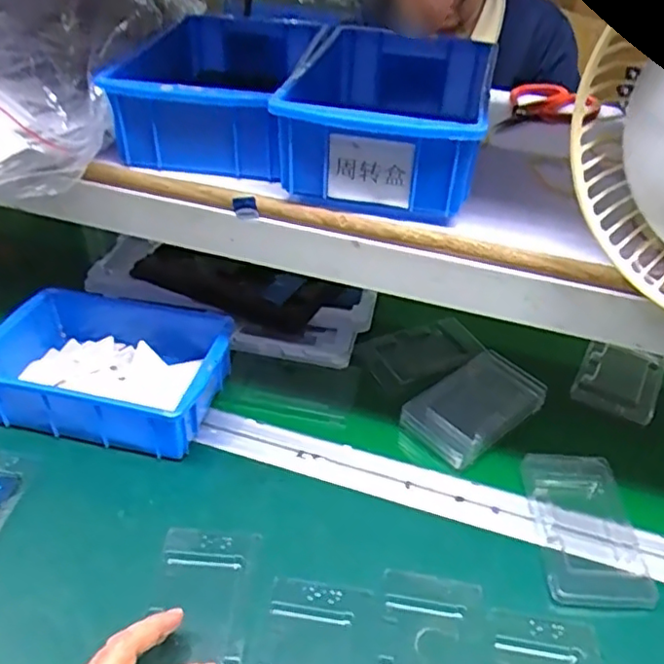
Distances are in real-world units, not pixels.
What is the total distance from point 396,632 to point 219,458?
20.9 centimetres

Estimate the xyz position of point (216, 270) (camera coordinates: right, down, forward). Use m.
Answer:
(-0.123, -0.066, 0.670)

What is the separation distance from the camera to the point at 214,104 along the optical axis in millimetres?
402

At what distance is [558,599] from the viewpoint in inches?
17.71

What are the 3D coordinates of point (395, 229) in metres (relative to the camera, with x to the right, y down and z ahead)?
(0.042, -0.067, 0.411)

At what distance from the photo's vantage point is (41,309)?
596 millimetres

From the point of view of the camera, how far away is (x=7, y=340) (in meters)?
0.588

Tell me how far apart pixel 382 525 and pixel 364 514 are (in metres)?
0.017

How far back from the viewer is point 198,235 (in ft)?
1.547

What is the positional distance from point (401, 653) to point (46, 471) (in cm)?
31.9

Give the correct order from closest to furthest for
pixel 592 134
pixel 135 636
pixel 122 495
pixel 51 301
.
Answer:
pixel 592 134 → pixel 135 636 → pixel 122 495 → pixel 51 301

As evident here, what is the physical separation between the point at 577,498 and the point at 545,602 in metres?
0.108

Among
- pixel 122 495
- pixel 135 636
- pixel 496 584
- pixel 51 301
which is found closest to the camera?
pixel 135 636

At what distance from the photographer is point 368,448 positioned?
565mm

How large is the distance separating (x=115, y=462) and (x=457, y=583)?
293 millimetres

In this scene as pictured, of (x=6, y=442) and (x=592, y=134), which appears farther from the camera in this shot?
(x=6, y=442)

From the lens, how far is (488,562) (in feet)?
1.551

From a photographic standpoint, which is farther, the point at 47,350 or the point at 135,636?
the point at 47,350

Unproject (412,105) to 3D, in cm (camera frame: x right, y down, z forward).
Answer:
(7.0, -19.7, 54.8)

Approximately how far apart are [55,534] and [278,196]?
31.0 centimetres

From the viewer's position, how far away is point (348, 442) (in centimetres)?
56.8

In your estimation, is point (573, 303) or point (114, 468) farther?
point (114, 468)

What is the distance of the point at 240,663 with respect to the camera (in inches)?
16.19
